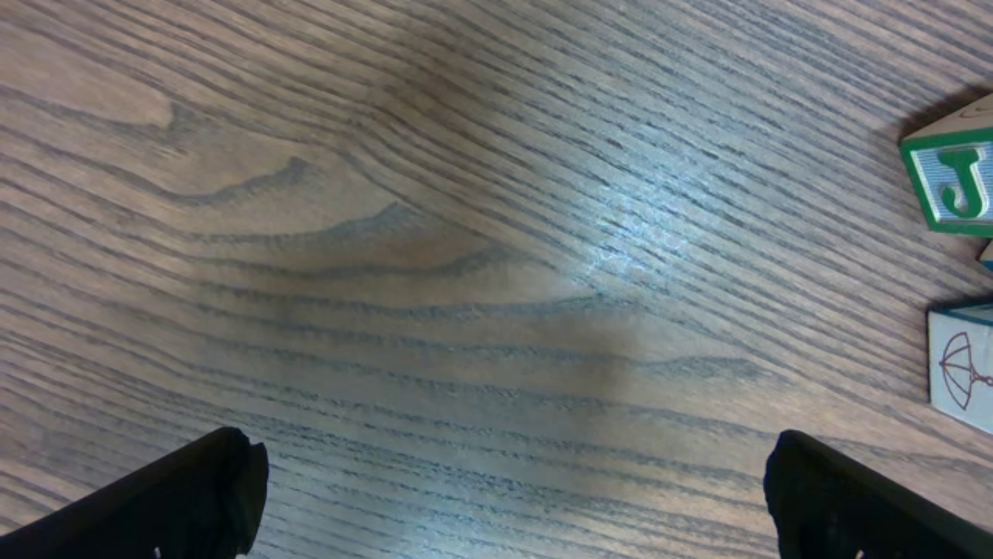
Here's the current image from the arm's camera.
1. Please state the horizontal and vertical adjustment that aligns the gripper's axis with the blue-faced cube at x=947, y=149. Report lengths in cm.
right by 11.5 centimetres / up by 4.6 centimetres
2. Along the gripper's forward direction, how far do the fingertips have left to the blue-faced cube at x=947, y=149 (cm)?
5.8 centimetres
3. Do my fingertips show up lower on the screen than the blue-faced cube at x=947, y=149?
yes
